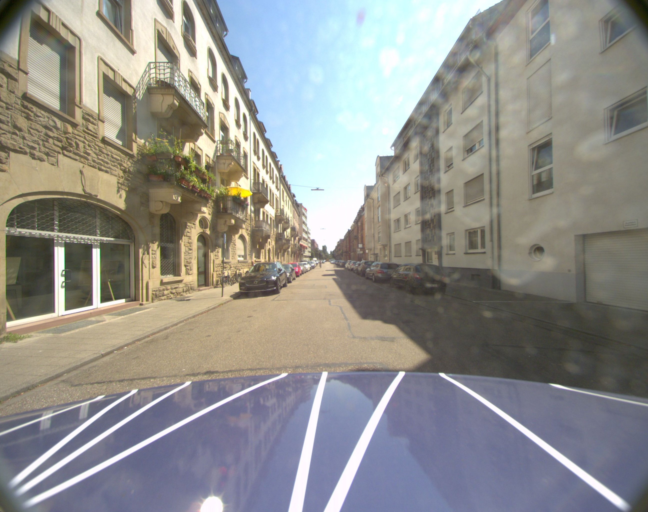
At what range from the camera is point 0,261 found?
4.62m

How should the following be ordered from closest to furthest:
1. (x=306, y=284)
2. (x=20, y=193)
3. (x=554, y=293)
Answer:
(x=20, y=193) → (x=554, y=293) → (x=306, y=284)

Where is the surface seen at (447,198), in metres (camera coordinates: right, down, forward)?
(8.32, -4.07, 15.44)

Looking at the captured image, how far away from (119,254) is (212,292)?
4.69 metres

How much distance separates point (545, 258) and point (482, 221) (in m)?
3.89

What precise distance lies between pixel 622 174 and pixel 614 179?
0.22m

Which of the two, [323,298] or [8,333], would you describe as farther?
[323,298]

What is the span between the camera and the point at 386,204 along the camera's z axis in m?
29.2

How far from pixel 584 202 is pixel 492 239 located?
398 centimetres

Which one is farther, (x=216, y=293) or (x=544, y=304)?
(x=216, y=293)

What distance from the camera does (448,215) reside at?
15272 mm

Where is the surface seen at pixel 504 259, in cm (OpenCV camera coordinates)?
(840, 3, 1065)

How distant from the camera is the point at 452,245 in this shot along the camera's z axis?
1548 cm

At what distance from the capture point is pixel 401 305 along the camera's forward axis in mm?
8461

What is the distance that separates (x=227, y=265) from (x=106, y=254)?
728 centimetres

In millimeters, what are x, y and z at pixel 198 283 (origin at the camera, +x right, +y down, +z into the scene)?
(-6966, 1360, 12549)

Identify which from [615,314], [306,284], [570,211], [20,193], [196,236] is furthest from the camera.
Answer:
[306,284]

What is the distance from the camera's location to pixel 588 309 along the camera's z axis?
729cm

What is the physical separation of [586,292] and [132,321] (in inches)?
567

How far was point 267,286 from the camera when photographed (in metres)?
10.6

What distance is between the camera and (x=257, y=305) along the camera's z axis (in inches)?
360

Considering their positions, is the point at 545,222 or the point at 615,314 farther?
the point at 545,222

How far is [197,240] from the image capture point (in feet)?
39.6
